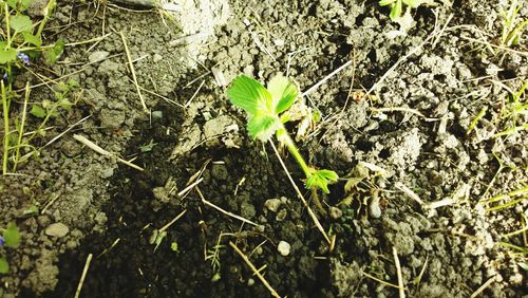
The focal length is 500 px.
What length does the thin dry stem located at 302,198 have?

~110 mm

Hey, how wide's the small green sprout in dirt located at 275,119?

~54 mm

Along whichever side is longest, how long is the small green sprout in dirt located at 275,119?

~125 mm

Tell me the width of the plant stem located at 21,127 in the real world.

~3 mm

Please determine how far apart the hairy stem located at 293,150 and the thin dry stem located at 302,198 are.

~44 mm

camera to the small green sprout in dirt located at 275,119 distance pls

~425 mm

